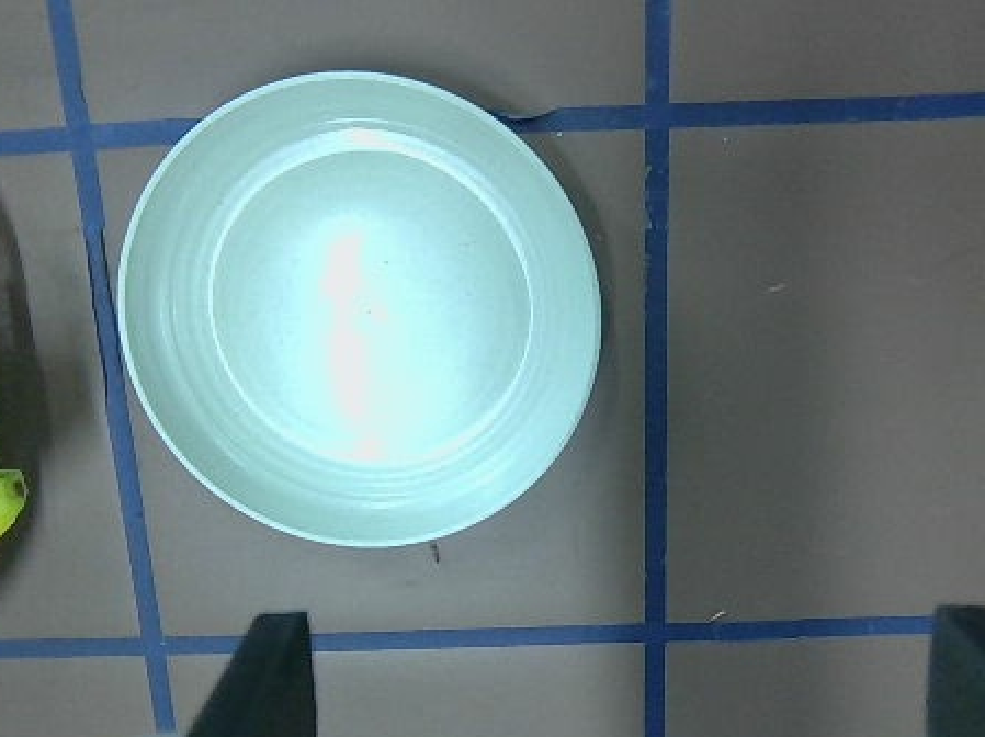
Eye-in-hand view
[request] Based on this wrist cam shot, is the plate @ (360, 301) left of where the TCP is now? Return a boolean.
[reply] true
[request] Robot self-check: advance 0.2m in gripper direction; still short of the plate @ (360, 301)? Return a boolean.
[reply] true
